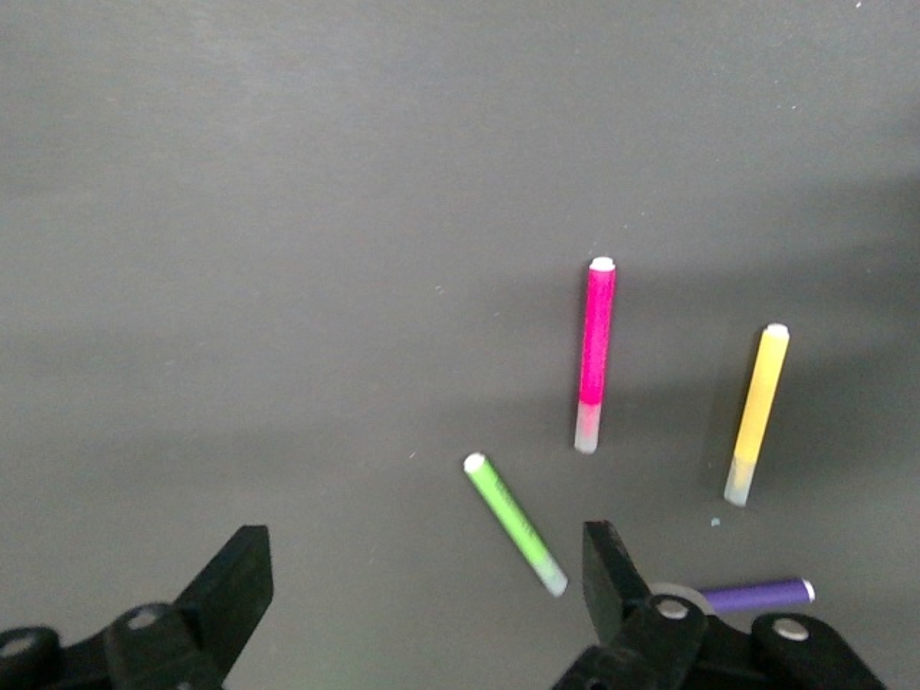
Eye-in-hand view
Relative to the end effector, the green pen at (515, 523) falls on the right.
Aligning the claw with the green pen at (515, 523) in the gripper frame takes 4.7 cm right and 8.4 cm down.
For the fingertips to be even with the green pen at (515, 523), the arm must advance 23.4 cm.
